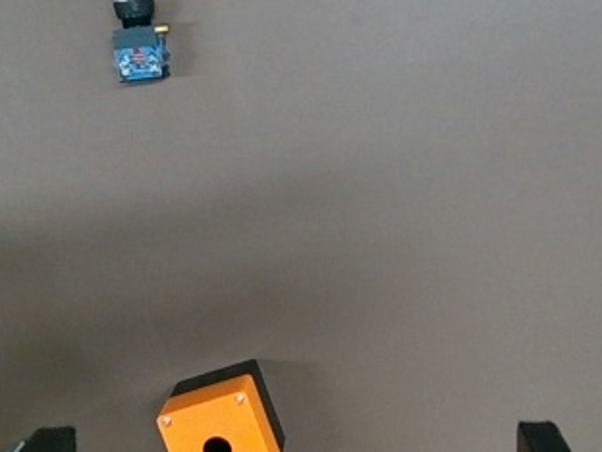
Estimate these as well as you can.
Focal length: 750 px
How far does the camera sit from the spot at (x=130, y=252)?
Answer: I'd say 621 mm.
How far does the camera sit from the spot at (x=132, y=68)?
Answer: I'd say 560 mm.
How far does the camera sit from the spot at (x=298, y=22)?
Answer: I'd say 568 mm.
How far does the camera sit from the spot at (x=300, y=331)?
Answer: I'd say 625 mm.
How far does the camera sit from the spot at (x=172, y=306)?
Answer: I'd say 629 mm.
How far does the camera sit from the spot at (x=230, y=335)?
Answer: I'd say 631 mm.
